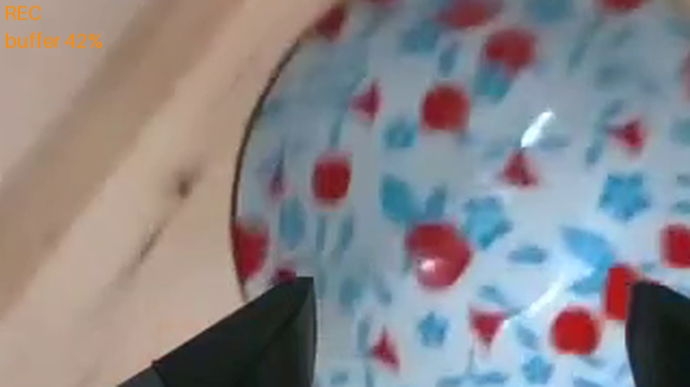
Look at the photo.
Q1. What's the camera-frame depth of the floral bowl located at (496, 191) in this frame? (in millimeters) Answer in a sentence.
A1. The depth is 195 mm.

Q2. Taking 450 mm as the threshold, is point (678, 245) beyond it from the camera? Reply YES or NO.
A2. NO

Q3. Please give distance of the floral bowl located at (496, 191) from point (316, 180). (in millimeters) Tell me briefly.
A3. Just about 51 mm.

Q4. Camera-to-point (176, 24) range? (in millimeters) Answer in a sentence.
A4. The camera is 203 mm from point (176, 24).

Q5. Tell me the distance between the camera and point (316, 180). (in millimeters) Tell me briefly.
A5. 186 mm, roughly.

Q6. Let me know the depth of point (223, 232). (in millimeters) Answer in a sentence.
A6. Its depth is about 212 mm.

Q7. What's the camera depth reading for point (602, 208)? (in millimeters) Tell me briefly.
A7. Around 188 mm.

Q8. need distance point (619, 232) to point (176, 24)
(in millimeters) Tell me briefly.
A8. About 136 mm.

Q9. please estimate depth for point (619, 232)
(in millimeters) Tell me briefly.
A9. Around 186 mm.

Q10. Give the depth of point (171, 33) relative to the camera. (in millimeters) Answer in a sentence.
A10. That's 203 mm.

